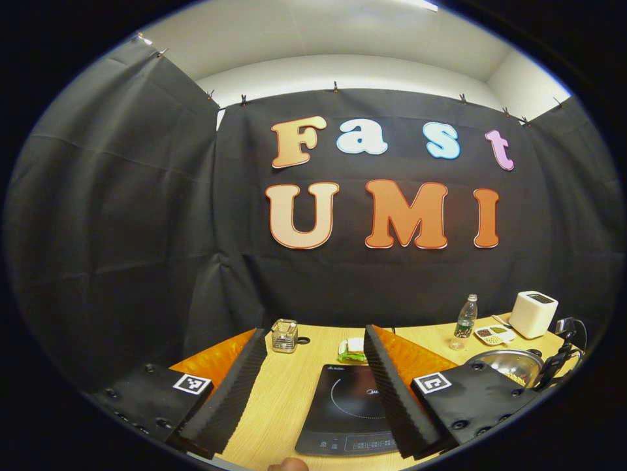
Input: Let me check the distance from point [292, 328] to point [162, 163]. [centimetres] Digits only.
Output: 83
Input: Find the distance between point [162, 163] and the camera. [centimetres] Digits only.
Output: 59
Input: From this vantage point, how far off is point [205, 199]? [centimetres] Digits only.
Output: 84
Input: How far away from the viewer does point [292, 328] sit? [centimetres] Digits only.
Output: 63
